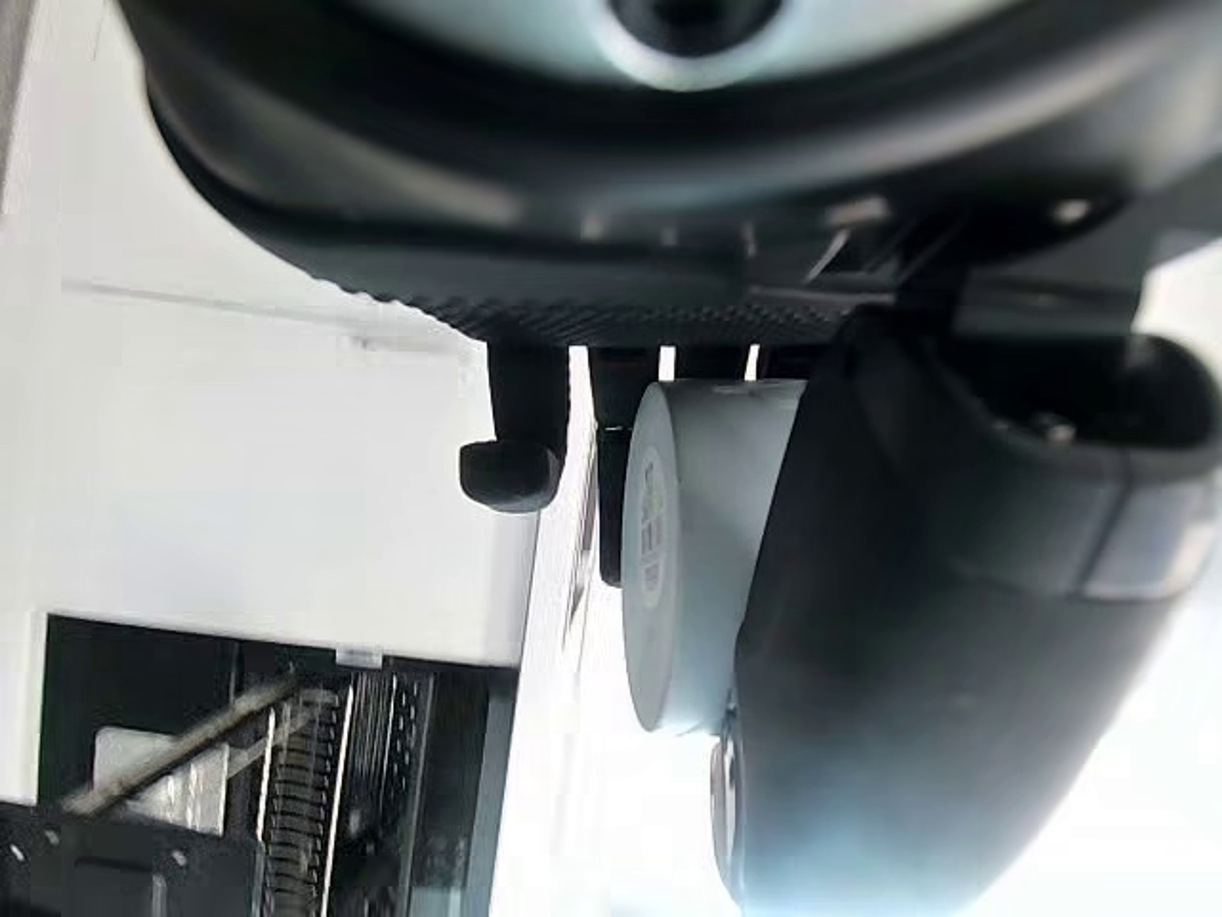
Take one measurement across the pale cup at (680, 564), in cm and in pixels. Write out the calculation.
True size ≈ 6.1 cm
Edge pixels: (641, 725), (725, 381)
Apparent size = sqrt((725 - 641)^2 + (725 - 381)^2) = 354 px
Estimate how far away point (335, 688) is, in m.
0.70
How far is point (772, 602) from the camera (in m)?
0.07
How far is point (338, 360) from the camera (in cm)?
69.2
